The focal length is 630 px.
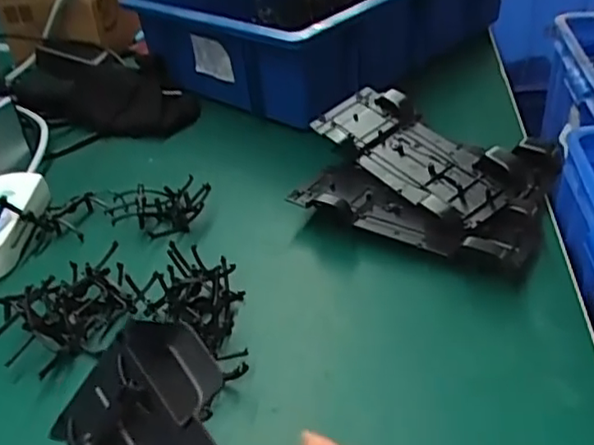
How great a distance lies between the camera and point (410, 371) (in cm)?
41.1

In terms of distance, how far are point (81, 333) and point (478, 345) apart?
10.81 inches

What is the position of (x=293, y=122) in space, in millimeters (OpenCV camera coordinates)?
(-4, -110, 694)

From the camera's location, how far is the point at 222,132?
0.724 meters

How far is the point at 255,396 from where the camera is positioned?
15.67 inches

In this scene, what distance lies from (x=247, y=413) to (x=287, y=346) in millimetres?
53

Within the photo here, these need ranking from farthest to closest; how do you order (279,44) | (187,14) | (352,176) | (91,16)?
1. (91,16)
2. (187,14)
3. (279,44)
4. (352,176)

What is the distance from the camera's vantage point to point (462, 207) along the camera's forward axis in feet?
1.601

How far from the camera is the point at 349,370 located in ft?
1.348

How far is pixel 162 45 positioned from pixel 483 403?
0.593 m

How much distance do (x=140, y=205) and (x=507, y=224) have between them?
1.017 ft

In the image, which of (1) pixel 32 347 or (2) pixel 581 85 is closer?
(1) pixel 32 347

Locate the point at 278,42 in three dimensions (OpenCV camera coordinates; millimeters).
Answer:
(-18, -179, 627)

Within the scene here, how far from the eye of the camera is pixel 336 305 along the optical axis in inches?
18.08

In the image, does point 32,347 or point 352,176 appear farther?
point 352,176

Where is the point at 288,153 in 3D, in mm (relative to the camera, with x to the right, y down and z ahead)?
(-9, -75, 679)

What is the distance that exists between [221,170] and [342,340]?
0.310 metres

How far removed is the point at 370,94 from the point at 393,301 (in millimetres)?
238

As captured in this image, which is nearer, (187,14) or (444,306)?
(444,306)

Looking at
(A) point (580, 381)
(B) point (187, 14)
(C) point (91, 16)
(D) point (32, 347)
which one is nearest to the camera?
(A) point (580, 381)

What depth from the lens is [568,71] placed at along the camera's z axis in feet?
4.017

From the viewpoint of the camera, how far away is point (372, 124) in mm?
583

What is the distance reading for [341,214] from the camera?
0.513 meters
